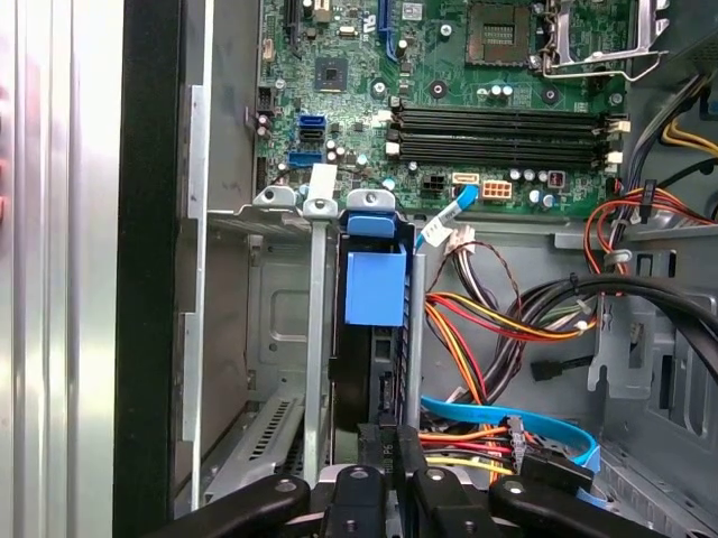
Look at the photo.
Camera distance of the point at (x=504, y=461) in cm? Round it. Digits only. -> 16
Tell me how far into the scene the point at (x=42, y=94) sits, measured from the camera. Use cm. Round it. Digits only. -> 31
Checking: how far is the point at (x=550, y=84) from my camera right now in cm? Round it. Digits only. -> 29
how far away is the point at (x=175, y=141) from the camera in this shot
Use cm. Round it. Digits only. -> 14
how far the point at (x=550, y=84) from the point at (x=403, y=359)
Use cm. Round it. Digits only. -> 23
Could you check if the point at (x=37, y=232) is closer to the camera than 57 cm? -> yep
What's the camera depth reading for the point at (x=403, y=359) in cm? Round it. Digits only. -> 17
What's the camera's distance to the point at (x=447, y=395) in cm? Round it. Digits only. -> 31
